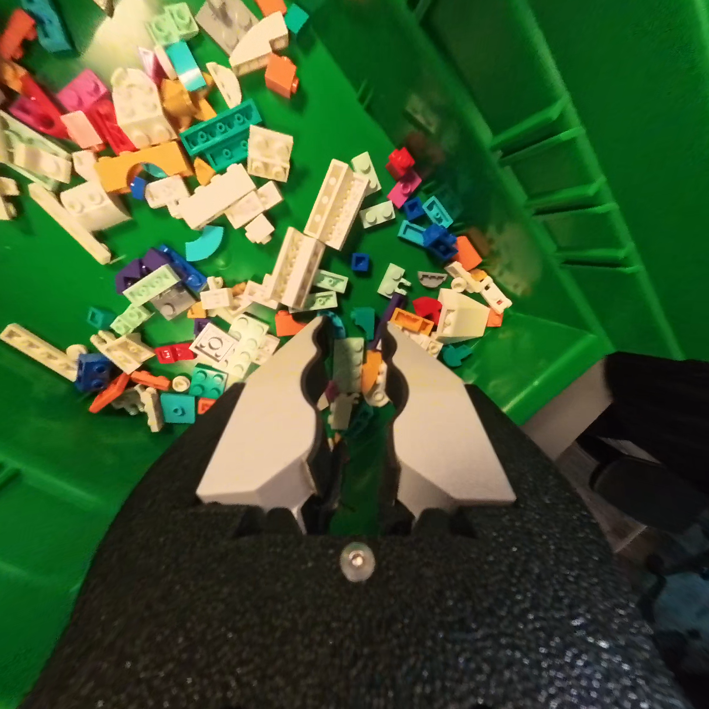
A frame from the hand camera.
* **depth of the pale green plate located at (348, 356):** 16 cm.
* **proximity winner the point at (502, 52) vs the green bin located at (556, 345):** The point at (502, 52).
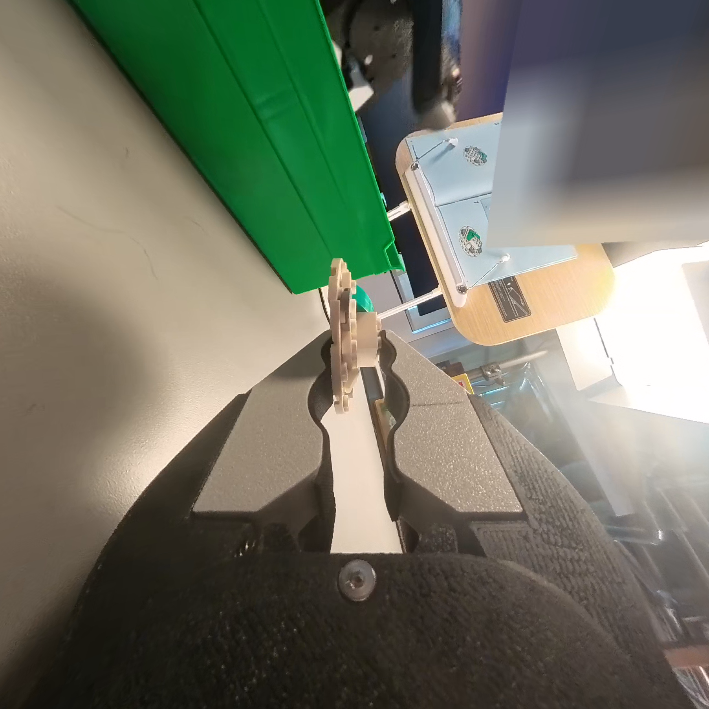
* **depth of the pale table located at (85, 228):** 11 cm.
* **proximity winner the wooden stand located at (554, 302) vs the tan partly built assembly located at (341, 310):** The tan partly built assembly.
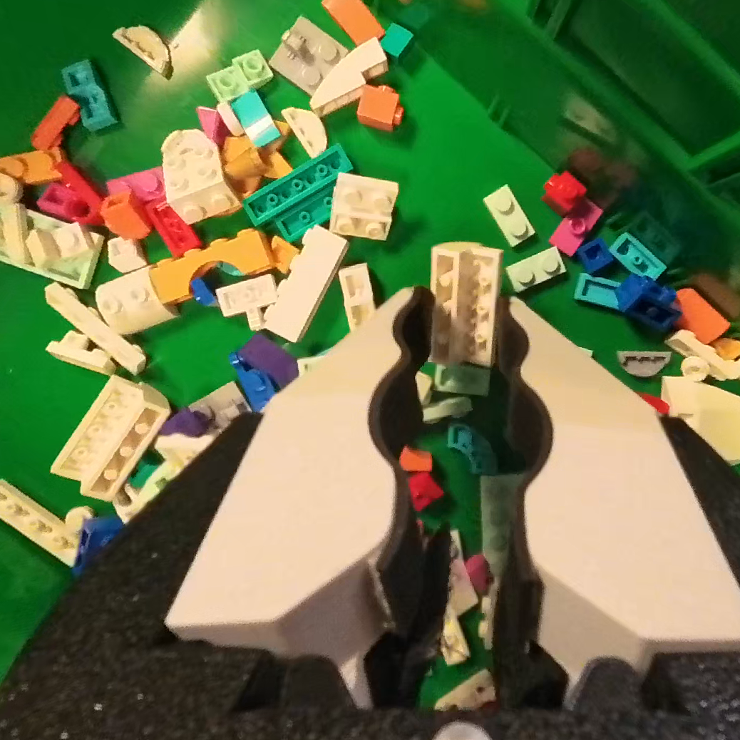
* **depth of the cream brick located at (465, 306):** 14 cm.
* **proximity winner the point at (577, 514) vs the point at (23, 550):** The point at (577, 514).
